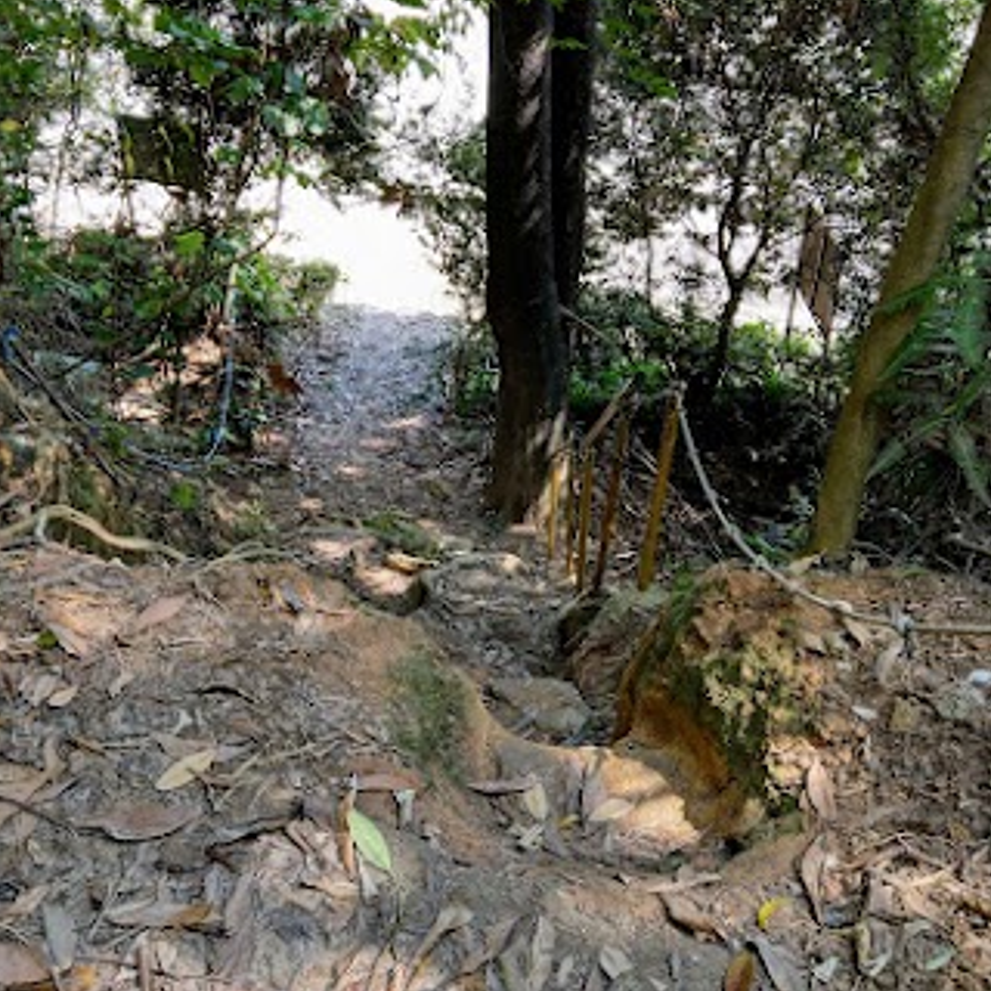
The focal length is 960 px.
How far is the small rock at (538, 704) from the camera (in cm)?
284.3
